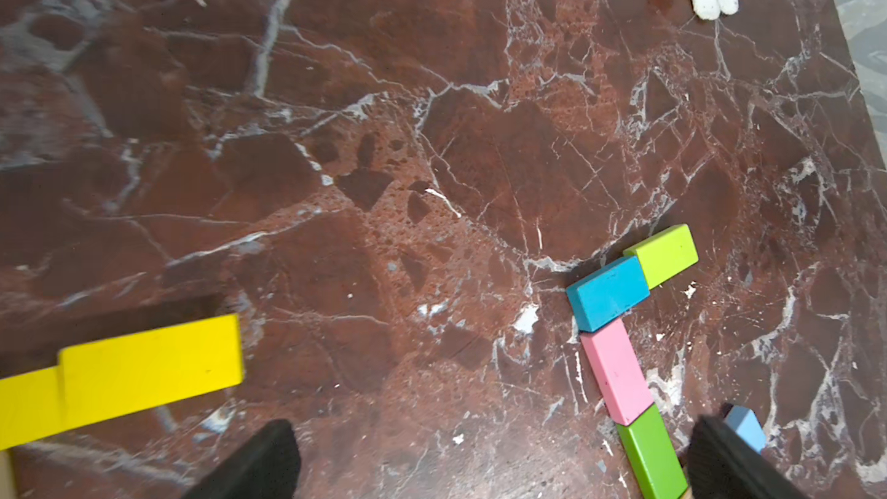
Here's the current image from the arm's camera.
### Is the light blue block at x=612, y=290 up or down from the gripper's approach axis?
Down.

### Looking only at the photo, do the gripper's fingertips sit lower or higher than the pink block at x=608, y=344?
Lower.

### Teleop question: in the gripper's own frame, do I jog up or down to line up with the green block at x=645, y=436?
Down.

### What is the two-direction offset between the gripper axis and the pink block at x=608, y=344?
Right: 7.8 cm, then down: 11.8 cm.

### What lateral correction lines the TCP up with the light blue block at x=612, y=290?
Right: 8.4 cm.

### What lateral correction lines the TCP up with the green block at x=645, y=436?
Right: 10.3 cm.

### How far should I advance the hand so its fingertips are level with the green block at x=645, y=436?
Approximately 12.3 cm.

